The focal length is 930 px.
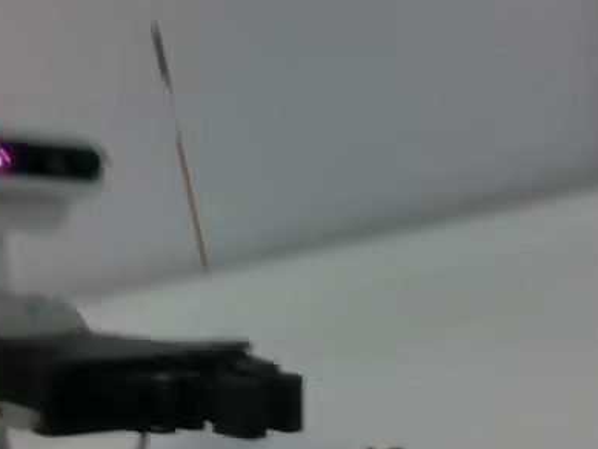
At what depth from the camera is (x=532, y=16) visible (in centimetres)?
83.1

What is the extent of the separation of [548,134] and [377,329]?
306 millimetres

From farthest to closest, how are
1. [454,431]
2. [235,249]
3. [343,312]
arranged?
[235,249] → [343,312] → [454,431]

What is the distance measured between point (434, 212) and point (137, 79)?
0.293m

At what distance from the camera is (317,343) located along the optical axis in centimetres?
67.8

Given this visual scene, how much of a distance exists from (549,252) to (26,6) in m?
0.454

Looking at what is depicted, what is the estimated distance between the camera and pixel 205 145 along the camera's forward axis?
82.2 centimetres

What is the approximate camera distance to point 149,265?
84.6cm

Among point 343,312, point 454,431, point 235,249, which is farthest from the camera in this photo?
point 235,249

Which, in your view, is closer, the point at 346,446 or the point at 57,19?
the point at 346,446

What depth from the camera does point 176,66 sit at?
2.581 feet

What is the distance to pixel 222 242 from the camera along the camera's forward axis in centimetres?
85.5

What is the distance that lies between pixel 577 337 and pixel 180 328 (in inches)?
11.83

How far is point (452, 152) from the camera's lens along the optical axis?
34.45 inches

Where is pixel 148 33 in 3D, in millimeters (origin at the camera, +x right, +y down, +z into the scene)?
(-122, -155, 770)

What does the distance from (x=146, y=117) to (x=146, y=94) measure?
0.065 ft

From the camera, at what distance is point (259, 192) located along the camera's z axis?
85.8 cm

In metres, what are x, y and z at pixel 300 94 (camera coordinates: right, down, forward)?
(0.001, -0.113, 0.819)

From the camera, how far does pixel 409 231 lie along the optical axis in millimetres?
824

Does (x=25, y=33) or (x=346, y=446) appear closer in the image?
(x=346, y=446)

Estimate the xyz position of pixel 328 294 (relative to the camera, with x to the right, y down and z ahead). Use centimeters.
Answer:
(2.3, 5.6, 74.0)

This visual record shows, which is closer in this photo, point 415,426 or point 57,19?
point 415,426

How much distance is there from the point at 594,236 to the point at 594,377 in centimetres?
19.0
